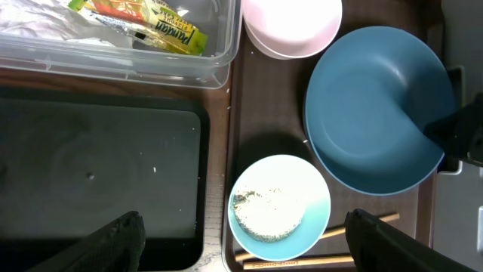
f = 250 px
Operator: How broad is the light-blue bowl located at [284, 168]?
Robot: about 4.8 in
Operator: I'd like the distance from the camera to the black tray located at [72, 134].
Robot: about 11.1 in
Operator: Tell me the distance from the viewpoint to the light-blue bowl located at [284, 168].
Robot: about 12.1 in
